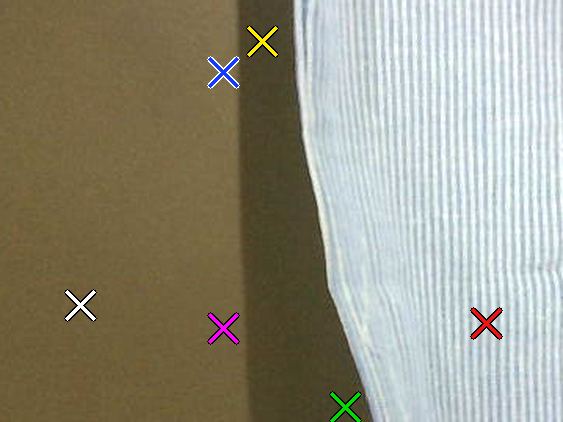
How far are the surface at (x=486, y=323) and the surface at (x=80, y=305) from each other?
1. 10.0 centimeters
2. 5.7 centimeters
1
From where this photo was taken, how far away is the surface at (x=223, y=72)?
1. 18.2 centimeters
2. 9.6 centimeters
1
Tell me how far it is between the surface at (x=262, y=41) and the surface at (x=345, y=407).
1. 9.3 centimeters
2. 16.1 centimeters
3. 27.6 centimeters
1
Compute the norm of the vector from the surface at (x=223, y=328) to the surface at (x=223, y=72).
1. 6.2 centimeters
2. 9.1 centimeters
1
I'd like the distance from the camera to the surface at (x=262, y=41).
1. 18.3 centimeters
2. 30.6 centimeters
1
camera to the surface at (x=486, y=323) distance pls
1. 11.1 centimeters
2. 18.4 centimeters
2
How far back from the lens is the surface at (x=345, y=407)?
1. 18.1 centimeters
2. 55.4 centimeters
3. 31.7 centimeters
1
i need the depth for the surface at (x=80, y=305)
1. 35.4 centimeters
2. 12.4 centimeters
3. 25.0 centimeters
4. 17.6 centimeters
4
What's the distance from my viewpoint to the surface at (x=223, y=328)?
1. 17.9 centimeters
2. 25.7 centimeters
1
